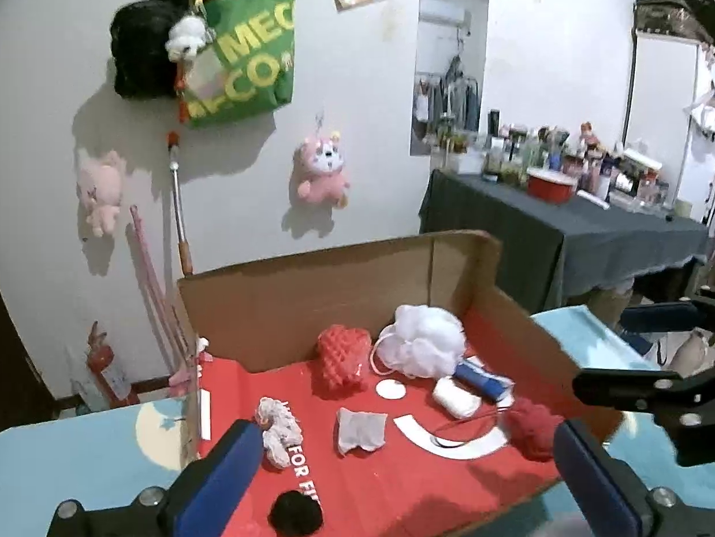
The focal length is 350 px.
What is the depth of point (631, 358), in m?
0.44
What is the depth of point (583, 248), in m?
0.80
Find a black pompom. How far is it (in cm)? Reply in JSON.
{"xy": [295, 515], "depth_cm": 22.3}
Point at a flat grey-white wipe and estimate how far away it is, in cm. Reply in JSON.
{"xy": [360, 430], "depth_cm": 31.1}
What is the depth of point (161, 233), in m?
0.93
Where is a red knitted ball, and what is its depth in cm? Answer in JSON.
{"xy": [533, 429], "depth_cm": 30.6}
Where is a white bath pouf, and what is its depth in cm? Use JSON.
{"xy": [424, 339], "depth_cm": 37.2}
